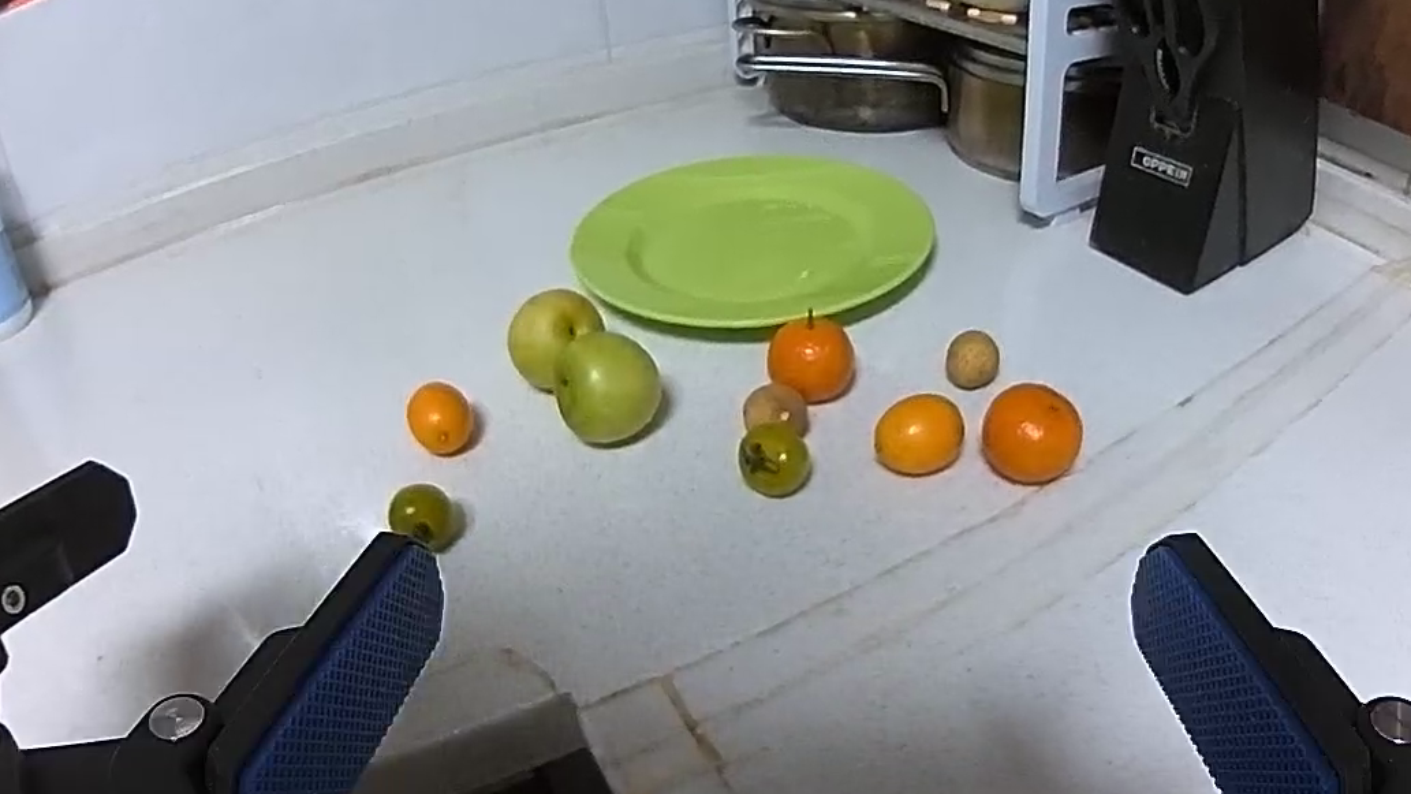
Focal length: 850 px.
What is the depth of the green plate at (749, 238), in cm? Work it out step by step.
Physical span ≈ 21.9 cm
Edges: (573, 242), (933, 242)
Span in the image = 933 - 573 = 360 px
Distance = focal length · physical span / span in the image = 850 · 21.9 / 360 = 51.7 cm
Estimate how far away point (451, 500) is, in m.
0.343
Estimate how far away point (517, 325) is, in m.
0.394
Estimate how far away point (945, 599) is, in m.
0.291
